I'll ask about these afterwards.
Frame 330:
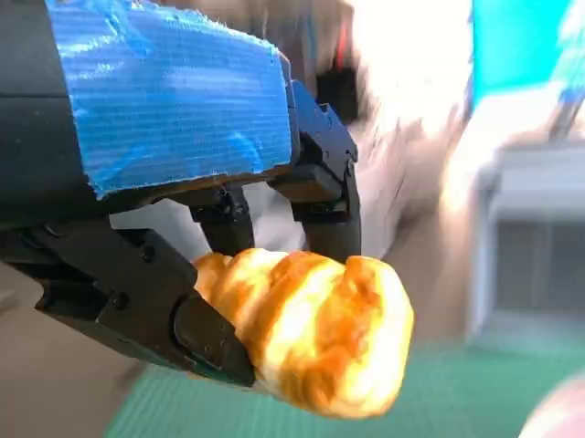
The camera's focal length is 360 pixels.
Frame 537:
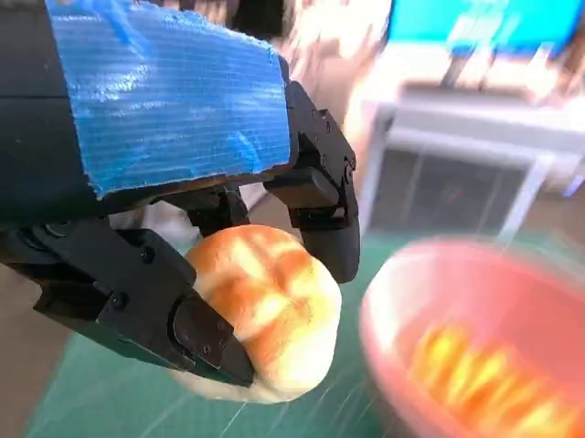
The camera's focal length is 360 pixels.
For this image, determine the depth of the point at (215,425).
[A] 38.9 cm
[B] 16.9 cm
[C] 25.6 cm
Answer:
C
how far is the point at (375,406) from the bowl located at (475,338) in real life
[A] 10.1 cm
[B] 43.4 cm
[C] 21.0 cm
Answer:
A
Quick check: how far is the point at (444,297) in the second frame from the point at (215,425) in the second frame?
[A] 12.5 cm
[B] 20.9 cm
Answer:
B
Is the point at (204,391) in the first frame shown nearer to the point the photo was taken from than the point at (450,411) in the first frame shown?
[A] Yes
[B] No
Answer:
B
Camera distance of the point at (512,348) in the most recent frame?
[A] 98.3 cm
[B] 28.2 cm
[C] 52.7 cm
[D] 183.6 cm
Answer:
B
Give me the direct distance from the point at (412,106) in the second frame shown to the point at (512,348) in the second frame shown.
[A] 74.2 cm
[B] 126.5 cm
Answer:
A
